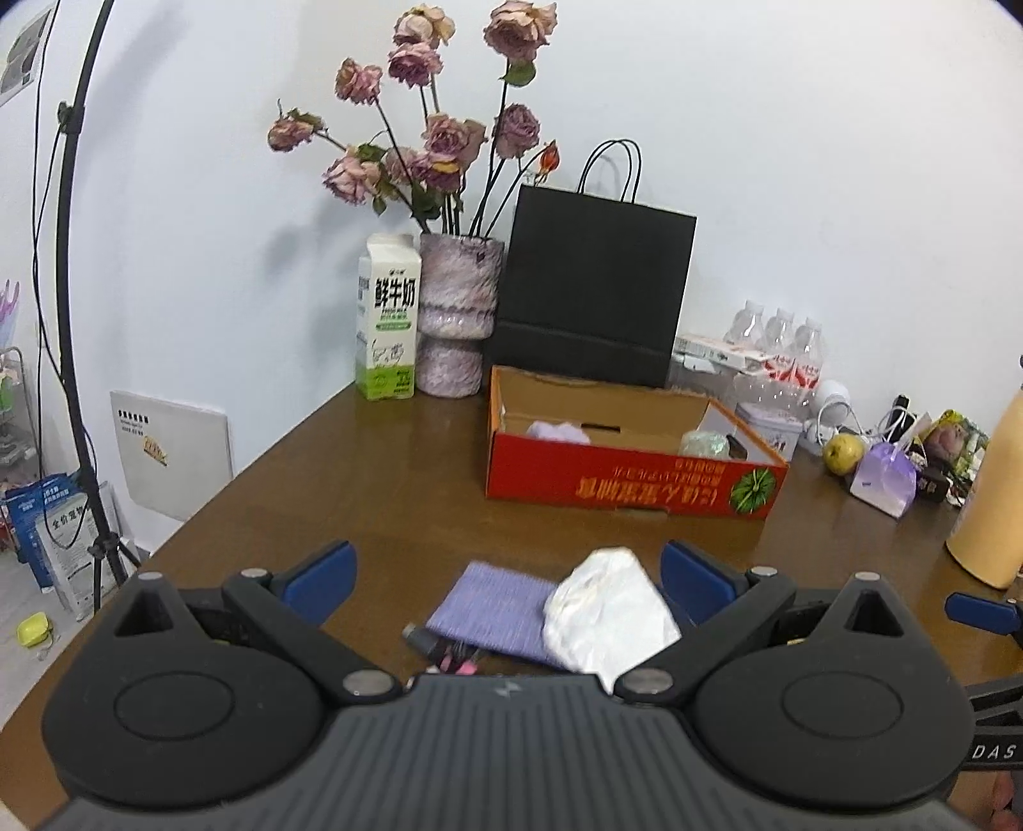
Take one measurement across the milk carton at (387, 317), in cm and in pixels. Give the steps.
Real span ~ 8.5 cm
Edges: (356, 316), (417, 318)
Apparent span = sqrt((417 - 356)**2 + (318 - 316)**2) = 61 px
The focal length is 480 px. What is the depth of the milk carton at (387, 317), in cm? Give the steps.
Distance = focal length * real span / apparent span = 480 * 8.5 / 61 = 66.9 cm
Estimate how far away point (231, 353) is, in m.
0.84
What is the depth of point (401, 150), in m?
0.59
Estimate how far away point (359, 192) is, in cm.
50.5
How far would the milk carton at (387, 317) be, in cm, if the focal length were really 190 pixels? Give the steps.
Distance = focal length * real span / apparent span = 190 * 8.5 / 61 = 26.5 cm
